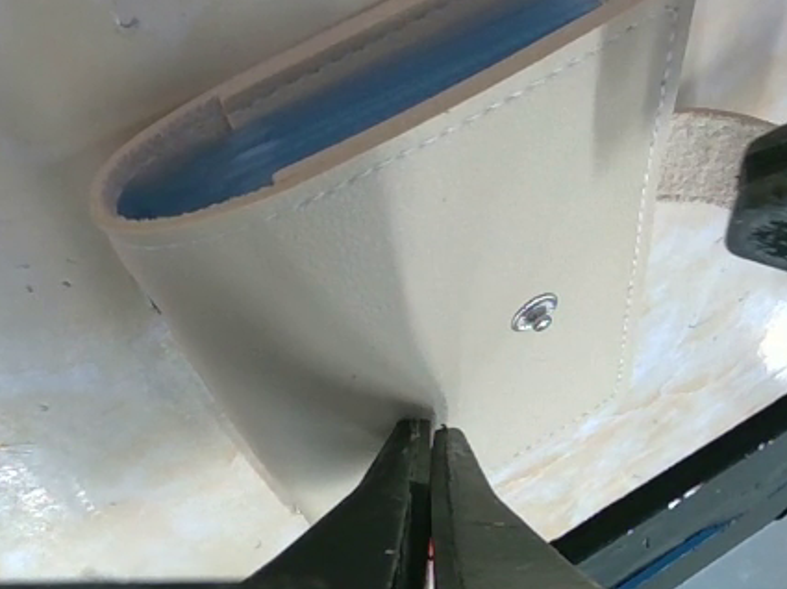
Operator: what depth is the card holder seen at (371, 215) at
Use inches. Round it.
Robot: 4in
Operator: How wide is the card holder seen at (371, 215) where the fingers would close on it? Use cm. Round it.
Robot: 7cm
